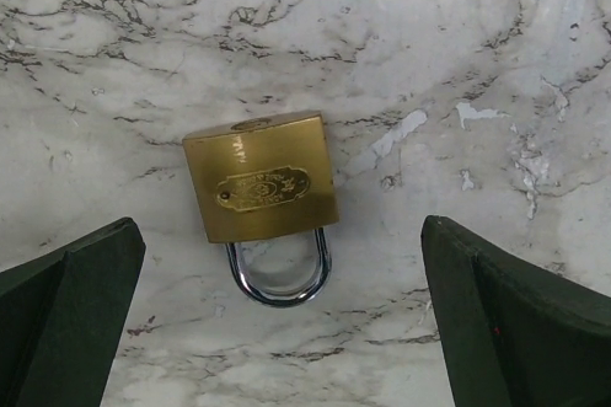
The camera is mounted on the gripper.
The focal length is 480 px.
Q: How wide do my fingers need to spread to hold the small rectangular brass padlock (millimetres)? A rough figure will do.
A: 47 mm
